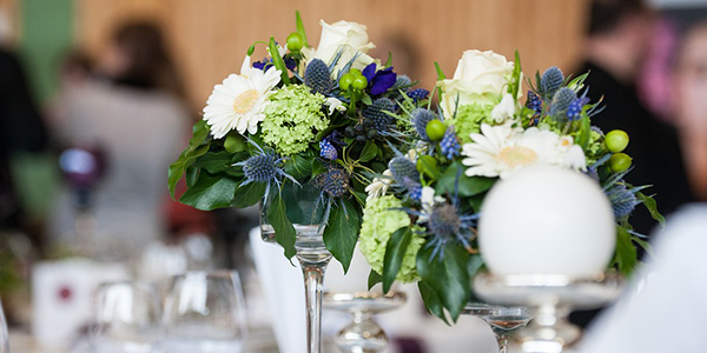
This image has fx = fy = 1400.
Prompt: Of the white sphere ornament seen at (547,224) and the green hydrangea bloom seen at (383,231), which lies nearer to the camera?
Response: The white sphere ornament.

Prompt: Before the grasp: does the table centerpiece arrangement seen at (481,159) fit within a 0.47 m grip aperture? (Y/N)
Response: Y.

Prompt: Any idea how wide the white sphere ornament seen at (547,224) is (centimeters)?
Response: 9.2 cm.

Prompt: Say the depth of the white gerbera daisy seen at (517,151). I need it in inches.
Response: 42.9 in.

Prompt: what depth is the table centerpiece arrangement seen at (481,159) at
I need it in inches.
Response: 42.9 in.

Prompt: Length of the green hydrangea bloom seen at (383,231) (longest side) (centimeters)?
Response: 7.4 cm.

